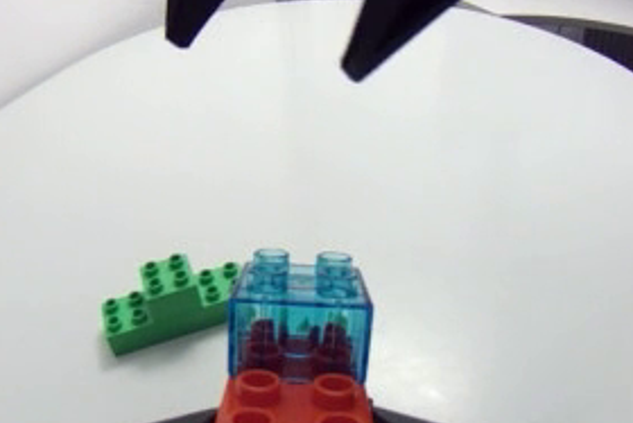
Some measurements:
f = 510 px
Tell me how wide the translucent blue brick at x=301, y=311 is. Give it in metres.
Probably around 0.031 metres.
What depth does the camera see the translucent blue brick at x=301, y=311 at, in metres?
0.113 metres or so.
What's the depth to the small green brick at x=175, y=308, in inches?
The depth is 11.9 inches.
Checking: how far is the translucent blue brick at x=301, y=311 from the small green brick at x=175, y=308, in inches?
Around 8.0 inches.
